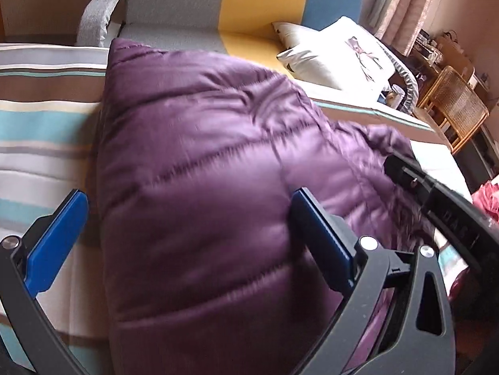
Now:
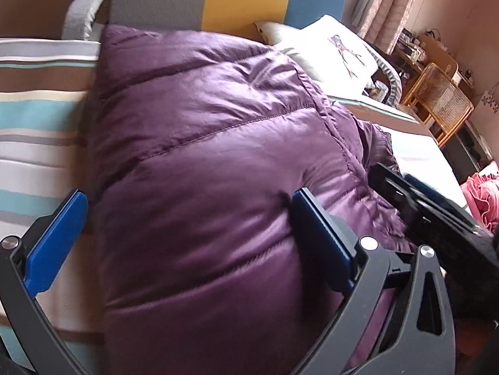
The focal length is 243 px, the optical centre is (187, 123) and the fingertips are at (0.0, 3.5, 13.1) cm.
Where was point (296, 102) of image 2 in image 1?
[298, 125]
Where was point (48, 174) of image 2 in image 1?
[61, 187]
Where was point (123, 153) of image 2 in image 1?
[126, 178]
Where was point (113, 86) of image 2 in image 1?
[120, 108]
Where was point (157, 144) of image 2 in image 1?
[157, 172]
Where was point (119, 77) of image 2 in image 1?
[126, 98]
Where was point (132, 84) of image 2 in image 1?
[138, 107]
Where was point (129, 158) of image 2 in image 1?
[131, 184]
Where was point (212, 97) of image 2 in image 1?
[213, 124]
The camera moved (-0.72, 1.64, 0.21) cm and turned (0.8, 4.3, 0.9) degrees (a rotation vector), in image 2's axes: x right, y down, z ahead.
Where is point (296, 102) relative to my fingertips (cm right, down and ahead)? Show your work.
Same point in image 1: (298, 125)
Lens distortion: small
With the camera's turn undone = (298, 125) rotated by (-0.8, -4.3, -0.9) degrees = (277, 127)
Parallax in y = 127 − 102 = 25 px
Pixels from centre = 127 − 123 = 4 px
Depth = (focal length × move down − pixels from centre × move ahead) ÷ parallax = (243 × 1.64 − 4 × 0.21) ÷ 25 = (398.52 − 0.84) ÷ 25 = 397.68 ÷ 25 = 15.9 cm
Right of the camera ≈ 7.7 cm
Down from the camera ≈ -1.5 cm
From the fingertips = (right, down, depth) − fingertips = (7.7, -1.5, 15.9) − (0.0, 3.5, 13.1) = (7.7, -5.0, 2.8) cm
Would closing now pinch that exact spot? no
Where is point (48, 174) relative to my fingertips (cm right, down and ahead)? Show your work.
Same point in image 1: (61, 187)
Lens distortion: too large to triangulate
Depth ≈ 16.0 cm
Right of the camera ≈ -10.5 cm
Down from the camera ≈ 3.8 cm
From the fingertips = (right, down, depth) − fingertips = (-10.5, 3.8, 16.0) − (0.0, 3.5, 13.1) = (-10.5, 0.3, 2.9) cm
Would closing now pinch that exact spot? no
